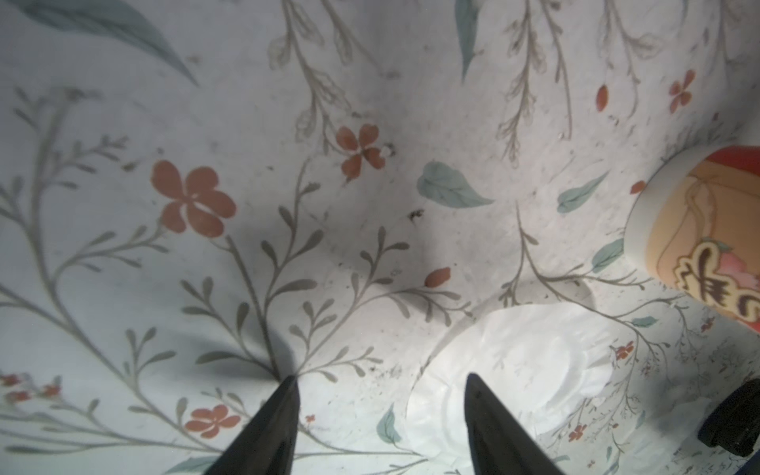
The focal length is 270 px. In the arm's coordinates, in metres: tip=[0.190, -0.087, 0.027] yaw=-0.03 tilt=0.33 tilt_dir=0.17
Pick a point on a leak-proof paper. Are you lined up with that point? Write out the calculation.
Leak-proof paper: pixel (514, 370)
Where the gripper would land: (367, 356)
Gap right in the picture ~ 0.081 m
Gap up in the picture ~ -0.035 m
Picture right, in the arm's axes = (cos(yaw), sin(yaw)) = (cos(-0.03), sin(-0.03)) = (1.000, -0.030)
Picture up, in the arm's axes = (-sin(yaw), cos(yaw)) = (0.030, 1.000)
Move = gap right * picture right + gap up * picture up = 0.081 * (1.000, -0.030) + (-0.035) * (0.030, 1.000) = (0.080, -0.037) m
Target = tip + move = (0.190, -0.087) + (0.080, -0.037) = (0.270, -0.124) m
Distance to move = sqrt(0.080**2 + (-0.037)**2) = 0.088 m
Lined up (within 0.02 m)? 0.088 >= 0.02, so no
